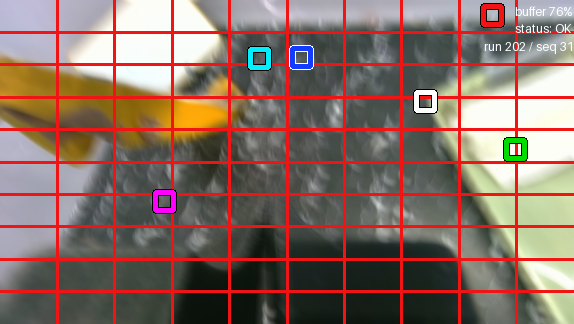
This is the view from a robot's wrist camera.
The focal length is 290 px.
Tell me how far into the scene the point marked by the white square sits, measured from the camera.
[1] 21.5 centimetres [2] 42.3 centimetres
2
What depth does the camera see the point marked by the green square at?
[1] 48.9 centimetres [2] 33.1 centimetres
2
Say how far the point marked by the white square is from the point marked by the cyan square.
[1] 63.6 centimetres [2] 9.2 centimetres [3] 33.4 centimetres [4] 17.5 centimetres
3
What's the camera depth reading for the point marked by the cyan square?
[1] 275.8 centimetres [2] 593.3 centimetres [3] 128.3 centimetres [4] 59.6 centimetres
4
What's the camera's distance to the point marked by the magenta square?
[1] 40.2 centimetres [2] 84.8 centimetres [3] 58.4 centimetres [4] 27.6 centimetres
3
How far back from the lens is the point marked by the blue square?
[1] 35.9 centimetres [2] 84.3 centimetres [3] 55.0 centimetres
3
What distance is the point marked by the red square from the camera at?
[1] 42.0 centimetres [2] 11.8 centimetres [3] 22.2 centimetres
1
